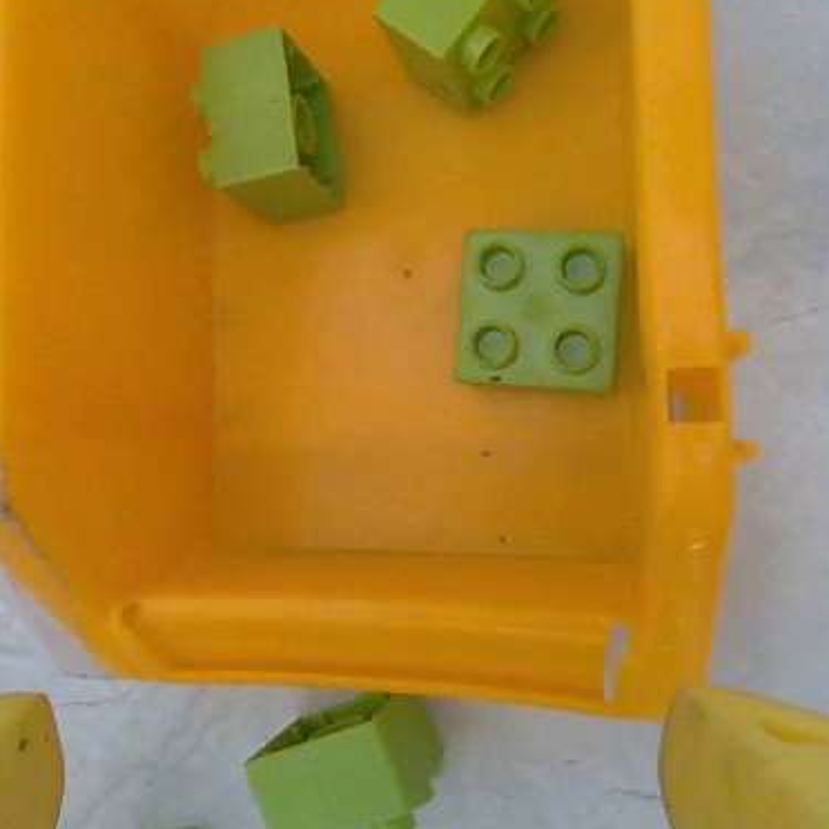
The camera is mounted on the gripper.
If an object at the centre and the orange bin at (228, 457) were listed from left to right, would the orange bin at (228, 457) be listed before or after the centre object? Before.
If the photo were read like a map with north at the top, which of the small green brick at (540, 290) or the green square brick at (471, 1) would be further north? The green square brick.
